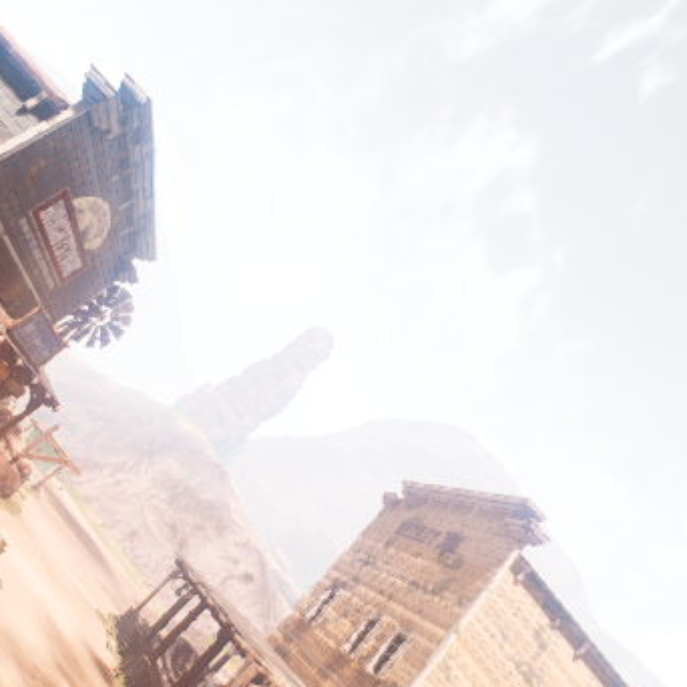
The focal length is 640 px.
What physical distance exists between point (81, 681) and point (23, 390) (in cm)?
779

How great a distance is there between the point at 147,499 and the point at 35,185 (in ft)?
178

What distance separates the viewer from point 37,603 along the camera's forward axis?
1959cm

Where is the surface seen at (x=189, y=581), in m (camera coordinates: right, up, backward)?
(-6.09, -8.97, -26.44)

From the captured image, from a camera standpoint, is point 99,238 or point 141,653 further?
point 141,653

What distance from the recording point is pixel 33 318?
13.7 metres

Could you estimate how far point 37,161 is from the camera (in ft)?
41.1

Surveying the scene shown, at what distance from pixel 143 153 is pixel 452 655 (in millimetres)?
16351

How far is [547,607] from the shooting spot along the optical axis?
21456 millimetres

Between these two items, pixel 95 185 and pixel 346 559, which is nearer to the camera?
pixel 95 185

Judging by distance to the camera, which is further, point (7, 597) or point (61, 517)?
point (61, 517)

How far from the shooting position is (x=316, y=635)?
25.5 meters

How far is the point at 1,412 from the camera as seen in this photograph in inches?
1083

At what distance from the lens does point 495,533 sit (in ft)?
74.8

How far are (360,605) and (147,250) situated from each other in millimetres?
14886

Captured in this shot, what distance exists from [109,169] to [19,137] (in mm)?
3372

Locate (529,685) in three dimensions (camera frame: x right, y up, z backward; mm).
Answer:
(5342, -9740, -20894)

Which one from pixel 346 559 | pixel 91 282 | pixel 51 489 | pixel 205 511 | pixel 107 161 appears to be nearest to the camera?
pixel 107 161

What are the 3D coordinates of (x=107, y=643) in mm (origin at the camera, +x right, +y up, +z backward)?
(-8645, -10579, -24763)

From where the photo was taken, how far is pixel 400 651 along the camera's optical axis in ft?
69.1

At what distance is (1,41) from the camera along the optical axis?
38.7 feet

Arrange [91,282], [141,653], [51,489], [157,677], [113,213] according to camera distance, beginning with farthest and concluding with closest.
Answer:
[51,489] > [141,653] > [157,677] > [91,282] > [113,213]

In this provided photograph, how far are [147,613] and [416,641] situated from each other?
29.5 m
